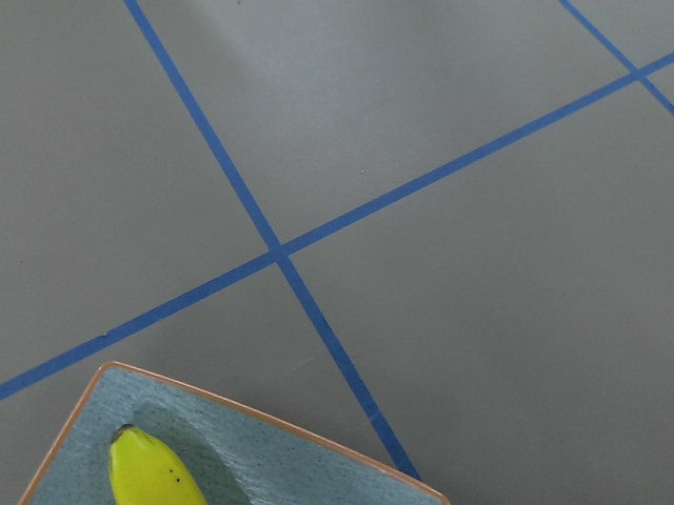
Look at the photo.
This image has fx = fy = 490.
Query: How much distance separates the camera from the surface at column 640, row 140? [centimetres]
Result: 45.3 cm
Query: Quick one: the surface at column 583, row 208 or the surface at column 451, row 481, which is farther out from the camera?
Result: The surface at column 583, row 208
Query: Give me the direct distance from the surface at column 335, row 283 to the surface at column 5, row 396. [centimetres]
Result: 23.3 cm
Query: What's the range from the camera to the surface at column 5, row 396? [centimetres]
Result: 31.9 cm
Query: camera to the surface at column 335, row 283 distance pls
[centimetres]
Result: 37.1 cm
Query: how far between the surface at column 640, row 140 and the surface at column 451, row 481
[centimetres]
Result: 35.4 cm
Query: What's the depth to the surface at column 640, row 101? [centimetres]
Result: 47.2 cm
